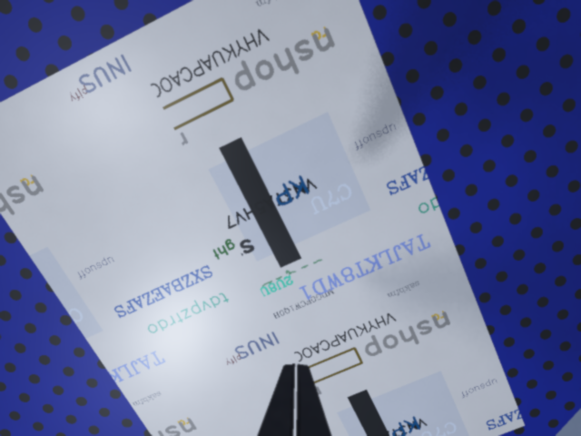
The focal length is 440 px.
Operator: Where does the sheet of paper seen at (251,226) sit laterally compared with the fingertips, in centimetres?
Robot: left: 2.5 cm
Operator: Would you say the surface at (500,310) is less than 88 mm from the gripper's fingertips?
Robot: no
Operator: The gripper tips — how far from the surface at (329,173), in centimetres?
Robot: ~10.7 cm
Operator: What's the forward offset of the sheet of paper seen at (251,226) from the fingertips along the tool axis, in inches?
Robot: ~3.5 in
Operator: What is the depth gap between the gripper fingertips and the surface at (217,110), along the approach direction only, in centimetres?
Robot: ~8.9 cm
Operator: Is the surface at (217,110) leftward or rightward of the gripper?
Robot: left
